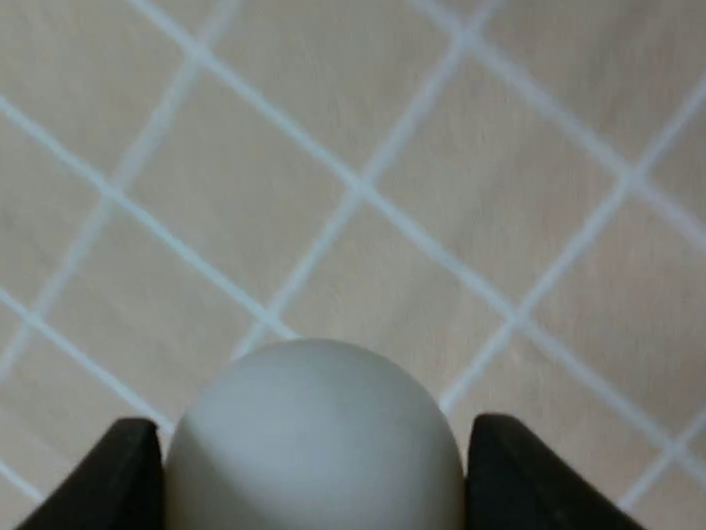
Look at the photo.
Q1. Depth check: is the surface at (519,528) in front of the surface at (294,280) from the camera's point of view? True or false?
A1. true

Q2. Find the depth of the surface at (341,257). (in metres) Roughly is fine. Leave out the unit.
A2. 0.22

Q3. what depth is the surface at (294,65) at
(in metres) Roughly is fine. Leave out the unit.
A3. 0.21

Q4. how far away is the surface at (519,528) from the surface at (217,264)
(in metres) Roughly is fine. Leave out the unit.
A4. 0.14

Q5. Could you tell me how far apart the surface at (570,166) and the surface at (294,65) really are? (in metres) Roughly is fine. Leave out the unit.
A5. 0.07

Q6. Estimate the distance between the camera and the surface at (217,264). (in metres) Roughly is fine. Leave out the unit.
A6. 0.23

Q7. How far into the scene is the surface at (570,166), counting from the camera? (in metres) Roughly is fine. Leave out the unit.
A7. 0.21

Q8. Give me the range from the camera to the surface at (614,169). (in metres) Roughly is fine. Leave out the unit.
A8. 0.21

